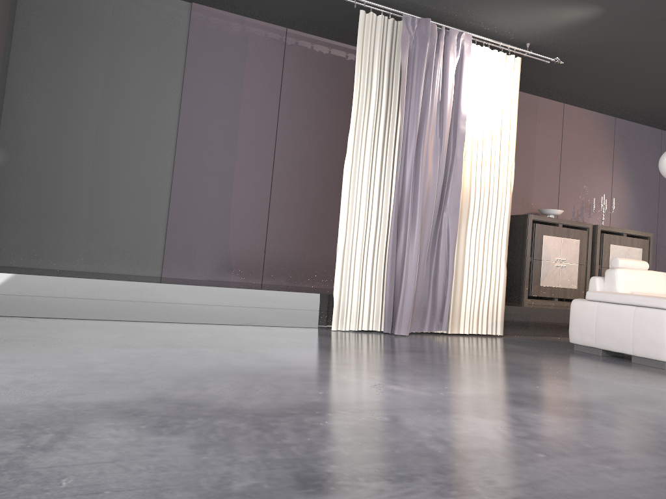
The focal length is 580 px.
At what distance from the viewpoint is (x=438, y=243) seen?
536cm

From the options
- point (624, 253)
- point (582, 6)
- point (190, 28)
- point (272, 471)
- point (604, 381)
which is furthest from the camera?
point (624, 253)

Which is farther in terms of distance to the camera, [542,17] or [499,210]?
[499,210]

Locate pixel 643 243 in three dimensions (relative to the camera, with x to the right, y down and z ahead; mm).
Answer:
(4172, 308, 7739)

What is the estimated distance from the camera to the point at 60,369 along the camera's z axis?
2510 millimetres

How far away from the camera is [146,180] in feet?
17.8

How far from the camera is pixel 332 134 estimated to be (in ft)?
20.5

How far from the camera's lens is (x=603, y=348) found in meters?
4.78

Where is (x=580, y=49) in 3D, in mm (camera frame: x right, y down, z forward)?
(2560, -1774, 5958)

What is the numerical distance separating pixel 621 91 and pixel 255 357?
6008mm

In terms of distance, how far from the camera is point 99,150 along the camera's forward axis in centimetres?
527

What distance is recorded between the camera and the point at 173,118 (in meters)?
5.56

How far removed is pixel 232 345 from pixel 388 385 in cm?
120

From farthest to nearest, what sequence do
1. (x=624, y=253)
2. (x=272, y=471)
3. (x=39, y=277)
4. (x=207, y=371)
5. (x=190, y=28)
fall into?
(x=624, y=253) → (x=190, y=28) → (x=39, y=277) → (x=207, y=371) → (x=272, y=471)

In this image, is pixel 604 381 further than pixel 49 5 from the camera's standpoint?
No

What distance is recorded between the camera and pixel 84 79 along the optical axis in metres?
5.24

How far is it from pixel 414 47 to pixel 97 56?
2902 millimetres

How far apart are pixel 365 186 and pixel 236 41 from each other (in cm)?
210

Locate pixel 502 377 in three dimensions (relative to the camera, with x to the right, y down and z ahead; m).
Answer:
(0.97, 0.90, 3.31)

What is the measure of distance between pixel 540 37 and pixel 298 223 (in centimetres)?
308

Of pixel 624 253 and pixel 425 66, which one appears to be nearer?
pixel 425 66

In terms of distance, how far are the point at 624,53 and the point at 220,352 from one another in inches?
203

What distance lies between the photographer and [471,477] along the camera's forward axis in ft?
5.30
